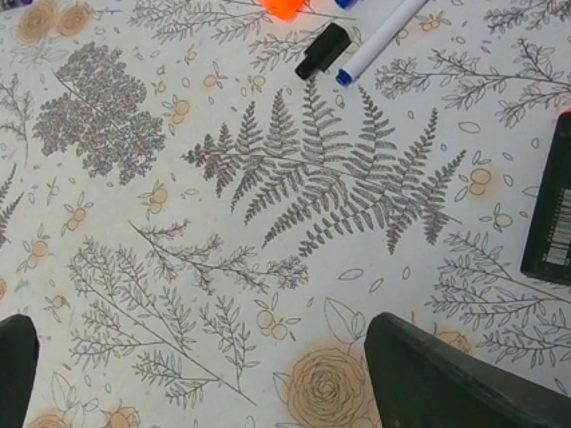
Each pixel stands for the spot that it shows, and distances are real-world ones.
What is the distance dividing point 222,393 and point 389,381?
178 mm

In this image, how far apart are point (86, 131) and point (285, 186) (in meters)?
0.16

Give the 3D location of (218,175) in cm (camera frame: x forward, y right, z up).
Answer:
(34.1, -4.0, 2.2)

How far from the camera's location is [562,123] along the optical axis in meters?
0.27

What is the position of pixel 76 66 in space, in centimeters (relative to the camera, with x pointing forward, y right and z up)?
(41.5, -15.4, 10.9)

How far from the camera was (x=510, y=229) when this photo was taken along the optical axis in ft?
0.91

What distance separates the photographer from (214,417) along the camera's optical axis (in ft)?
0.95

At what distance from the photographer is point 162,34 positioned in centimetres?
39.6

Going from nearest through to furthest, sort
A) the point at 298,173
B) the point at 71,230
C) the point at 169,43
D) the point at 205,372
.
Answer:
the point at 205,372 → the point at 298,173 → the point at 71,230 → the point at 169,43

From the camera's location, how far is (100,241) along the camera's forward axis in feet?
1.16

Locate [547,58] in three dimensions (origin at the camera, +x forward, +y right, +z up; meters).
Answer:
(0.302, 0.123, 0.074)

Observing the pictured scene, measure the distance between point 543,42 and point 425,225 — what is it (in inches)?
4.17

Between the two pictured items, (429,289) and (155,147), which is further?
(155,147)

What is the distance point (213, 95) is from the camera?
363 millimetres

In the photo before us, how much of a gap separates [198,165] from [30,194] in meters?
0.13

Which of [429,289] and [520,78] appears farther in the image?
[520,78]

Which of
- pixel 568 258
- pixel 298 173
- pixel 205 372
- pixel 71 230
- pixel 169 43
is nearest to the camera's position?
pixel 568 258

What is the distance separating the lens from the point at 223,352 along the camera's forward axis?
30.1cm

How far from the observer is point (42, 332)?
34.4 cm

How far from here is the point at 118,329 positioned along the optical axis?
0.33m

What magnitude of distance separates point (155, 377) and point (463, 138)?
20.2cm

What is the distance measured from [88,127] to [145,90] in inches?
1.88

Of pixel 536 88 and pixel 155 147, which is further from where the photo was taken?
pixel 155 147
